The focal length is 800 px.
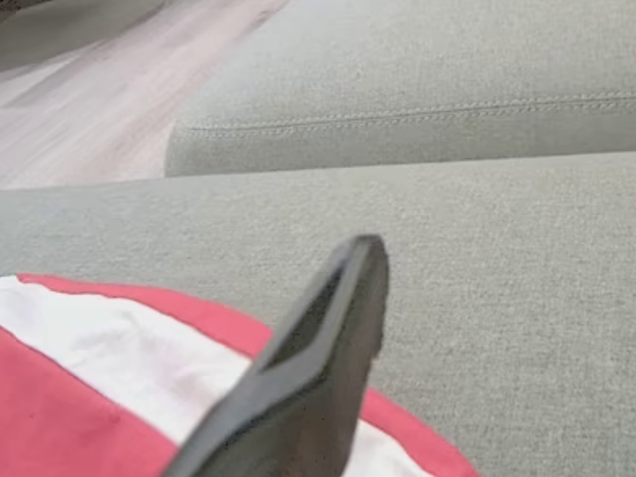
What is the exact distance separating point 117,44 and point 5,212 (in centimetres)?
183.0

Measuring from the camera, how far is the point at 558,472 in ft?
0.786

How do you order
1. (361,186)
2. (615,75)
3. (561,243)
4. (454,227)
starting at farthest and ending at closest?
(615,75) → (361,186) → (454,227) → (561,243)

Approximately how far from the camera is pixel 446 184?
1.406 feet

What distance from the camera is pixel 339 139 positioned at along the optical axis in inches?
25.60

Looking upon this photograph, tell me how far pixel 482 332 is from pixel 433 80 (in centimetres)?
37.1

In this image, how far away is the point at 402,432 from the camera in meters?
0.216

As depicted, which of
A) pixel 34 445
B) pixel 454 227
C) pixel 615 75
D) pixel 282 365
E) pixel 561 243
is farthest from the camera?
pixel 615 75

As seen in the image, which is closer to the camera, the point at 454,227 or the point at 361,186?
the point at 454,227

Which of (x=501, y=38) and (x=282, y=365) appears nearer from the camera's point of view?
(x=282, y=365)

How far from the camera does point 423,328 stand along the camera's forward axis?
316mm

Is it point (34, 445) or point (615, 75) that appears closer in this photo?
point (34, 445)

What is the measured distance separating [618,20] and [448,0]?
0.556 ft

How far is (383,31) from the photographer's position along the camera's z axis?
0.711m

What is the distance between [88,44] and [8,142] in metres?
0.631

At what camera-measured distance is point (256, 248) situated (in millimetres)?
416

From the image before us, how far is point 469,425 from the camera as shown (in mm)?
266

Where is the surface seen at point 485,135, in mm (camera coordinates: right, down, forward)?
(126, -78, 602)

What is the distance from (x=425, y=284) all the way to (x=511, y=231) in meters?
0.051

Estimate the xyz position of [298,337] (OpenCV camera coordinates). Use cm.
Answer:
(-0.2, 1.1, 9.4)

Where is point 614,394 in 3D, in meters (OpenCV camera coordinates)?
(0.097, 0.053, 0.257)

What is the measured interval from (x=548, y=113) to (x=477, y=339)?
330 mm

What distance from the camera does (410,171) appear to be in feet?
1.531
